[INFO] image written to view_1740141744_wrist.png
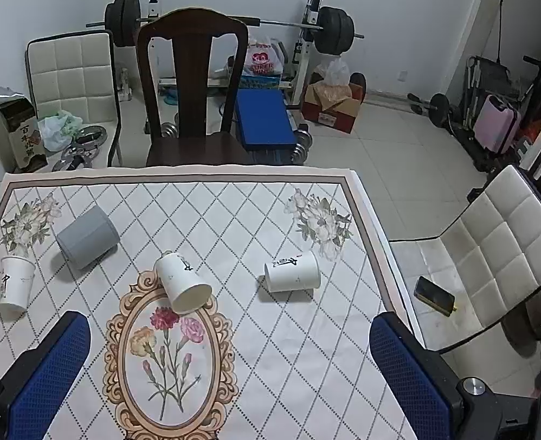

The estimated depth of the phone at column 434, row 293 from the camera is 988 millimeters.
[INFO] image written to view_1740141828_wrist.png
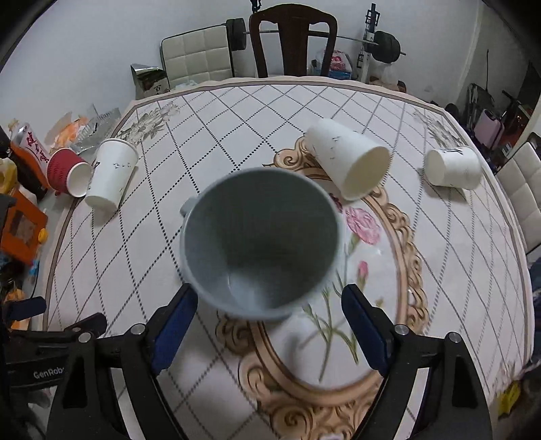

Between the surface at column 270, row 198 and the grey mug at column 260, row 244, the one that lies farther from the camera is the grey mug at column 260, row 244.
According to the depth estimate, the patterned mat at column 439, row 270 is 161 millimeters from the camera.
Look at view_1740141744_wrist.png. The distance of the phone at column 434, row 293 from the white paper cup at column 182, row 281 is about 853 millimeters.
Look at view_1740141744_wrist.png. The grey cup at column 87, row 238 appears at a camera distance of 511 millimeters.
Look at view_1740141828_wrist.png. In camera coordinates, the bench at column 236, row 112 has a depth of 273 millimeters.
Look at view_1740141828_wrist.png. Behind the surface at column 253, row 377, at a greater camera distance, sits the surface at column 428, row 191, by 81 millimeters.
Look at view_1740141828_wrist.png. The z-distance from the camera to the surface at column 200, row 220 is 113 millimeters.
